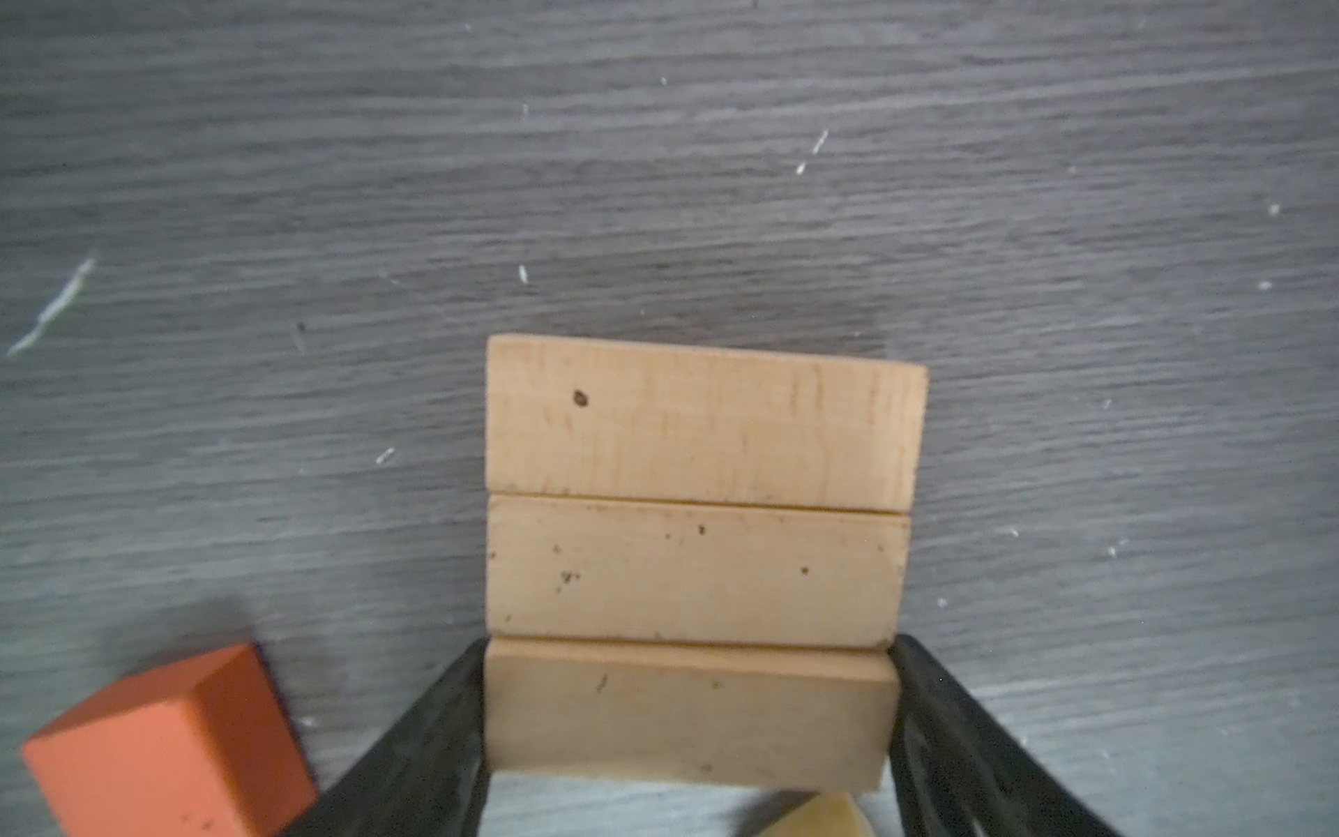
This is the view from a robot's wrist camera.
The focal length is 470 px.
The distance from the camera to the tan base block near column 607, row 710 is 0.082m.
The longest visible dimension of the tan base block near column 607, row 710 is 0.072m.
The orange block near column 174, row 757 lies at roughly 0.081m from the camera.
